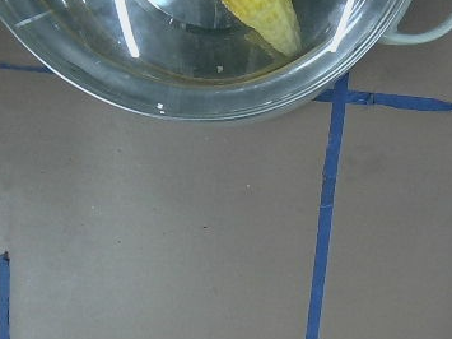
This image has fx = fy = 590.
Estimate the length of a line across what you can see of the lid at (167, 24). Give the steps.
Real size ~ 19.6 cm
Edge pixels: (7, 24), (388, 24)
Size in pixels = 388 - 7 = 381 px
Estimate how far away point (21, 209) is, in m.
0.45
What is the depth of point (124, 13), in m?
0.39
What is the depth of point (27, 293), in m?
0.46
